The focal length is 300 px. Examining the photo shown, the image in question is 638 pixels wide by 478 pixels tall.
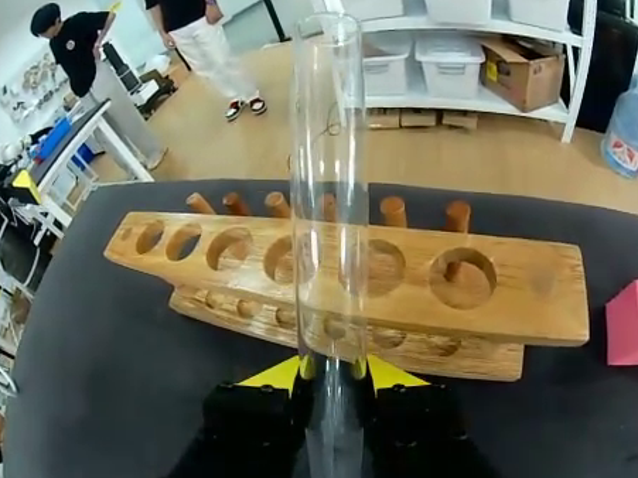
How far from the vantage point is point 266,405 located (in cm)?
7.9

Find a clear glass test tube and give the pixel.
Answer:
[330, 246]

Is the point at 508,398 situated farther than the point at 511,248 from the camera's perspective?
Yes

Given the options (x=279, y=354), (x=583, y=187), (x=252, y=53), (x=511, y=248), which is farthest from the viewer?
(x=252, y=53)

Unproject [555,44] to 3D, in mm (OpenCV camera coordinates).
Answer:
(1069, -937, 832)

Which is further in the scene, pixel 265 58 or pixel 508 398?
pixel 265 58

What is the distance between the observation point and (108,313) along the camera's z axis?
24.7 centimetres

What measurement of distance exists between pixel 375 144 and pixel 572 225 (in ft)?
4.33

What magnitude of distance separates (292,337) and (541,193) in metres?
1.24

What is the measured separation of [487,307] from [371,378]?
4.8cm

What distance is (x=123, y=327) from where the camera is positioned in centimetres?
22.9

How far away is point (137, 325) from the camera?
0.738ft

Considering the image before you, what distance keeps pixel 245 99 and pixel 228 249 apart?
83.88 inches

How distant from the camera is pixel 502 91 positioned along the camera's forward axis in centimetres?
106.1

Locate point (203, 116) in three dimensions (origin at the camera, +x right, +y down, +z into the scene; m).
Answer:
(-1.003, -1.046, 2.273)

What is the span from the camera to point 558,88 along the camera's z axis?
3.030ft

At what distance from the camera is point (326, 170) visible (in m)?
0.10

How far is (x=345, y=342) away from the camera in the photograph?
0.315ft
